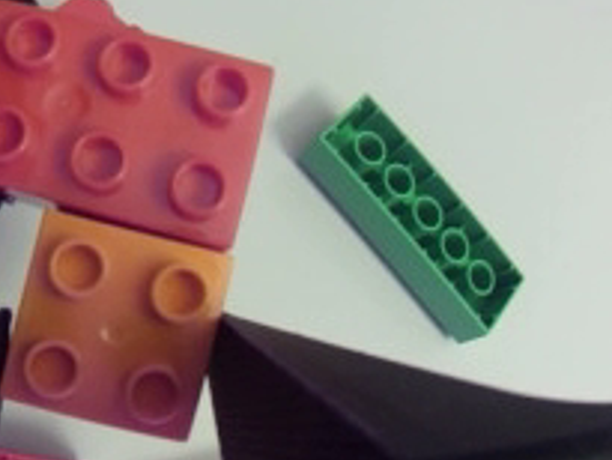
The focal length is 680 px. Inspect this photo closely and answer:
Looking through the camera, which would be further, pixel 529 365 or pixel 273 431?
pixel 529 365

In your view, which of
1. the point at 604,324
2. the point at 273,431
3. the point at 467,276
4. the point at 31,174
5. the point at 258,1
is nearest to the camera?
the point at 273,431

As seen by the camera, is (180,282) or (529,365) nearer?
(180,282)

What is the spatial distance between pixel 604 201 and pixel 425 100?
117mm

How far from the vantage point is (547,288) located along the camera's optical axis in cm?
29.2

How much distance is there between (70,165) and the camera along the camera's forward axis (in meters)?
0.099

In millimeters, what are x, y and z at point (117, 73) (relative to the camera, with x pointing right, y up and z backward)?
(-29, 25, -103)

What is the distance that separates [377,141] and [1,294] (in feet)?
0.463

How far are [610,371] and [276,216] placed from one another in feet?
0.596

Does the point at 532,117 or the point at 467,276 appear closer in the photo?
the point at 467,276

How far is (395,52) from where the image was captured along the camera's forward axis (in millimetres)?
297

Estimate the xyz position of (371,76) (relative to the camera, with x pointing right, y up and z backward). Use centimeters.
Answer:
(2.9, 6.4, -28.6)

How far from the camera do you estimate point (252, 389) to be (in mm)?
86

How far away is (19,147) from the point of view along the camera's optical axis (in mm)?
96

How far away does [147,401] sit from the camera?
102 millimetres

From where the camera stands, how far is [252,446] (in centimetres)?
8.3

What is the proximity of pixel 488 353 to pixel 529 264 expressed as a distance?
1.91 inches

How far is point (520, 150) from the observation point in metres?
0.311

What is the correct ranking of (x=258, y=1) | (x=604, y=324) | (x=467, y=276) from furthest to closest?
(x=604, y=324)
(x=258, y=1)
(x=467, y=276)

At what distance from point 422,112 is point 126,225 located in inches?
8.25

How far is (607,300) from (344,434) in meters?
0.290

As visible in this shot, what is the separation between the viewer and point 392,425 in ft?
0.180

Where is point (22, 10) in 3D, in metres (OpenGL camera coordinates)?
(-0.045, 0.036, -0.100)
